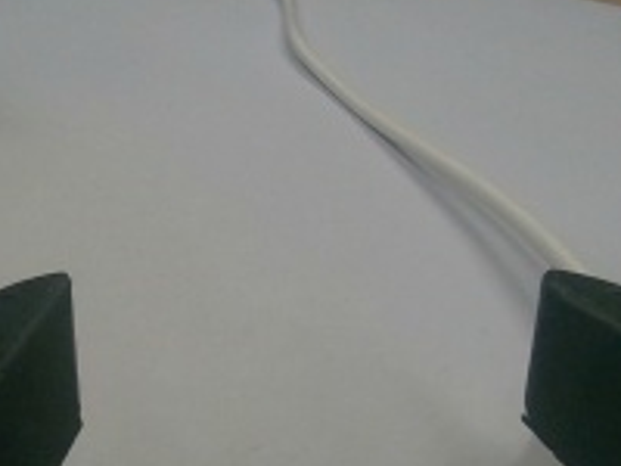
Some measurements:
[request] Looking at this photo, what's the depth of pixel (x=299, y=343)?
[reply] 19.5 centimeters.
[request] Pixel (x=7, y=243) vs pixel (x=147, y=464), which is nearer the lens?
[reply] Pixel (x=147, y=464).
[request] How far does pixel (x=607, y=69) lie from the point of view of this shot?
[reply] 37.5 centimeters.
